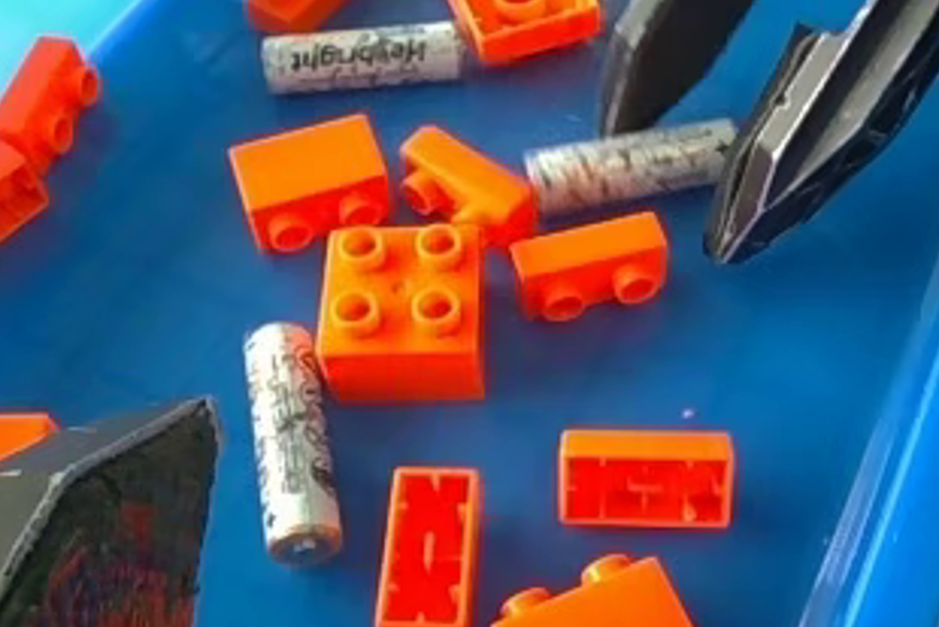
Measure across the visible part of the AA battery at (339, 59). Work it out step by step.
Actual size ≈ 4.3 cm
Opposite edges: (265, 66), (464, 49)
Apparent size = √((464 − 265)² + (66 − 49)²) = 200 px
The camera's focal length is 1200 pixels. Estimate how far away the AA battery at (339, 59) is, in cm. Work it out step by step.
Depth = focal length × actual size / apparent size = 1200 × 4.3 / 200 = 25.8 cm
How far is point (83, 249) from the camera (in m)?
0.245
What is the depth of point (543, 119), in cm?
25.7
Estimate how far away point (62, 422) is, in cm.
22.5
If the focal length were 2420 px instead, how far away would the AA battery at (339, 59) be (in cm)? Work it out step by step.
Depth = focal length × actual size / apparent size = 2420 × 4.3 / 200 = 52.0 cm
